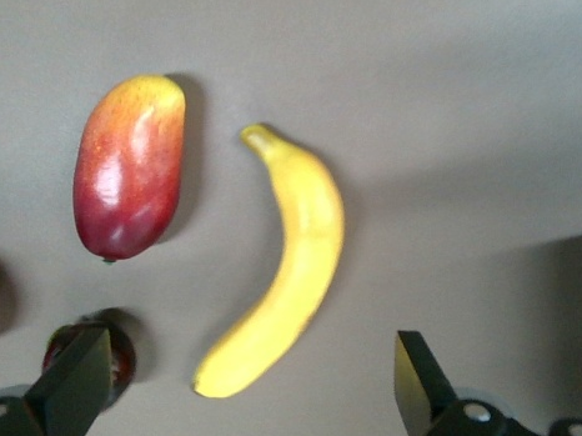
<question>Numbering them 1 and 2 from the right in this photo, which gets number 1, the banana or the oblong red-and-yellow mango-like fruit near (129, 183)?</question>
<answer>The banana.</answer>
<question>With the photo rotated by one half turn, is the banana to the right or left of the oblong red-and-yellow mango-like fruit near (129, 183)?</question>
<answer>Left.</answer>
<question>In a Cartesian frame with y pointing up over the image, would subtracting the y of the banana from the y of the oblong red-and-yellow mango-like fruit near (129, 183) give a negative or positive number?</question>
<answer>Positive.</answer>
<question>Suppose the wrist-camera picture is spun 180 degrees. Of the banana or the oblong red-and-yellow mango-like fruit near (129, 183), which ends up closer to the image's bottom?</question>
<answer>The oblong red-and-yellow mango-like fruit.</answer>
